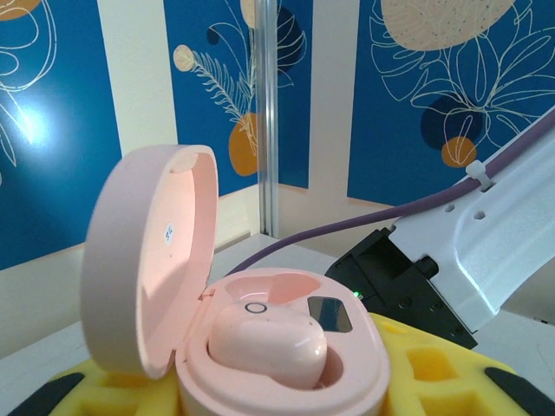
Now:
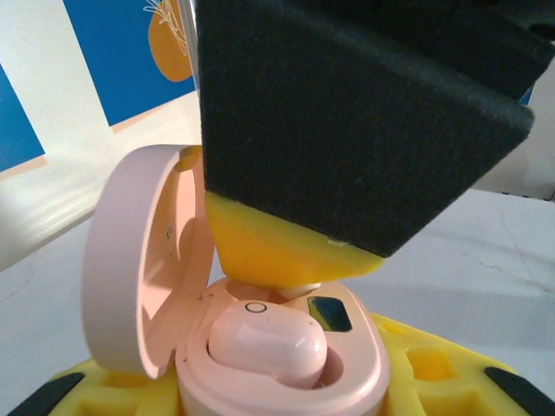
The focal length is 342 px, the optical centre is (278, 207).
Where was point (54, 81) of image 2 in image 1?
hidden
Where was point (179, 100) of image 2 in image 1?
[243, 191]
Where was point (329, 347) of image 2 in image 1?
moved
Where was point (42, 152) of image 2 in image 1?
hidden
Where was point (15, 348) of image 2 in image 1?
hidden
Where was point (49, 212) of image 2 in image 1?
hidden
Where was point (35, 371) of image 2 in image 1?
out of view
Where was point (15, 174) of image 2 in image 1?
hidden
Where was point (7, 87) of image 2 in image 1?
hidden
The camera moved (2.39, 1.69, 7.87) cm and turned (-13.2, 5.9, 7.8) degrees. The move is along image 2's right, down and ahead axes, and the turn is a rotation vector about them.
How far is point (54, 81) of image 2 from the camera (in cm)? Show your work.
Match in image 1: hidden, so can't triangulate
Depth ≈ 53.3 cm
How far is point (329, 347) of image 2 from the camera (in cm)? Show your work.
Match in image 1: it moved, so can't triangulate
Depth ≈ 6.3 cm
